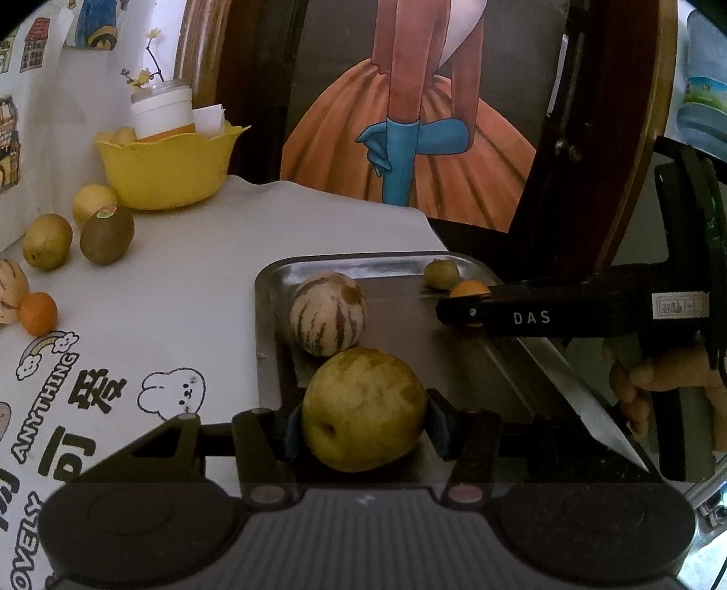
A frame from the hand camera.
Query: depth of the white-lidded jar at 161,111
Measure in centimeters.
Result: Its depth is about 28.4 centimeters.
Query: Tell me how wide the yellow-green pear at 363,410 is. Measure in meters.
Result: Around 0.046 meters, I'd say.
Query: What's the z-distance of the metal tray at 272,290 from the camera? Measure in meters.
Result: It's about 0.245 meters away.
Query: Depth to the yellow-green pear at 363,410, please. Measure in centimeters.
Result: Somewhere near 11.5 centimeters.
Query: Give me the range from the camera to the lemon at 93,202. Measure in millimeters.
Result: About 264 millimeters.
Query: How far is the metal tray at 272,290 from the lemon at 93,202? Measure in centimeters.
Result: Looks like 25.6 centimeters.
